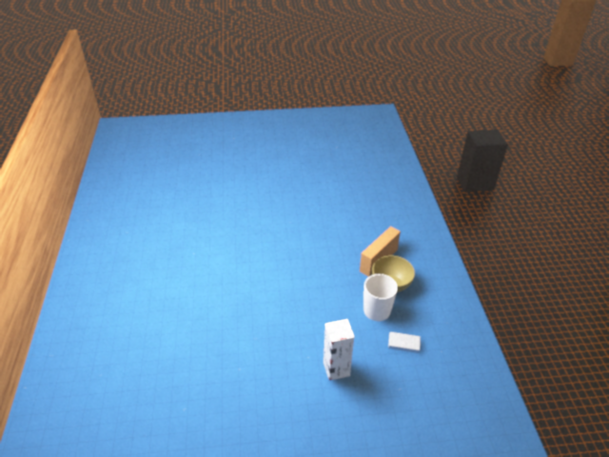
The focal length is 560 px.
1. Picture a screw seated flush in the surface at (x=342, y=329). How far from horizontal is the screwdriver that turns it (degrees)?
90 deg.
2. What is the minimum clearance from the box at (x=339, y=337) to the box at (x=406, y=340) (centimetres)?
9.3 centimeters.
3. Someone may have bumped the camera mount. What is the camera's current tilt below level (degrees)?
43 deg.
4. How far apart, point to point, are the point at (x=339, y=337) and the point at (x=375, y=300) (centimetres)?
16.3 centimeters.
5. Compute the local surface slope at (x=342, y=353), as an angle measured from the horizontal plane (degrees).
90 deg.
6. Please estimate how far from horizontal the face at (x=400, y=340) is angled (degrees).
0 deg.
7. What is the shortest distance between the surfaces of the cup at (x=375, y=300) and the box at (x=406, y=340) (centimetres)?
3.7 centimeters.
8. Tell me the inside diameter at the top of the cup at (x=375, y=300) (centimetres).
6.3 centimeters.
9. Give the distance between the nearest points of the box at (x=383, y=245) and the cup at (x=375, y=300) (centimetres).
6.3 centimeters.
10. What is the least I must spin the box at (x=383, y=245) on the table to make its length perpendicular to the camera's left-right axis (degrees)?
40 deg.
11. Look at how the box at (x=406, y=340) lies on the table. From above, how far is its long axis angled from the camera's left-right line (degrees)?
11 deg.
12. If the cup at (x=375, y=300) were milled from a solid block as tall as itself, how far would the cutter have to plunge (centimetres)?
7.2 centimeters.
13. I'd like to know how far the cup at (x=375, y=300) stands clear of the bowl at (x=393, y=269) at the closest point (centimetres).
0.7 centimeters.
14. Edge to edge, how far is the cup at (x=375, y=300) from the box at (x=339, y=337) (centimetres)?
11.0 centimeters.
